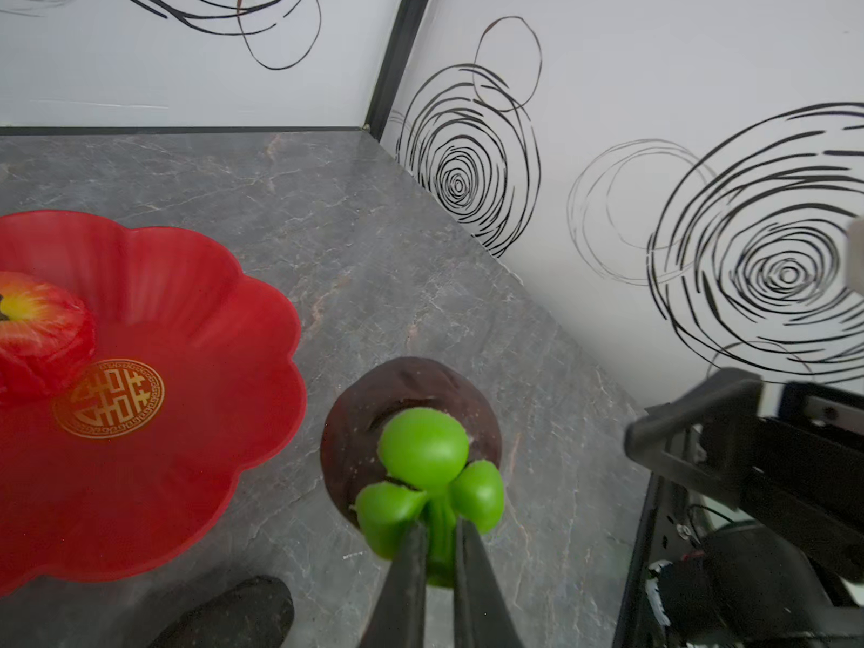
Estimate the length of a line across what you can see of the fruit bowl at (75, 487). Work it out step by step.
True size: about 24.0 cm
Opposite edges: (116, 223), (116, 578)
Size in pixels = 578 - 223 = 355 px
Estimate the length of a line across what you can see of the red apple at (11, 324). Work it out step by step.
True size: about 7.4 cm
Opposite edges: (11, 272), (11, 403)
Size in pixels = 403 - 272 = 131 px
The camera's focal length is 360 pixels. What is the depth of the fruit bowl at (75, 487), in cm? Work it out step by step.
Distance from the camera = focal length * true size / size in pixels = 360 * 24.0 / 355 = 24.3 cm
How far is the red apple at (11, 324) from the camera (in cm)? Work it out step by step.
Distance from the camera = focal length * true size / size in pixels = 360 * 7.4 / 131 = 20.3 cm
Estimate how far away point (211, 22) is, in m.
0.44
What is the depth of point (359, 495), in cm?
9.8
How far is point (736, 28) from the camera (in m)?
0.41
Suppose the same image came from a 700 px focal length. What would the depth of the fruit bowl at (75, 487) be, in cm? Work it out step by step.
Distance from the camera = focal length * true size / size in pixels = 700 * 24.0 / 355 = 47.3 cm
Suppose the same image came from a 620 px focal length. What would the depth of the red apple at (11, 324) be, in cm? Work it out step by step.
Distance from the camera = focal length * true size / size in pixels = 620 * 7.4 / 131 = 35.0 cm
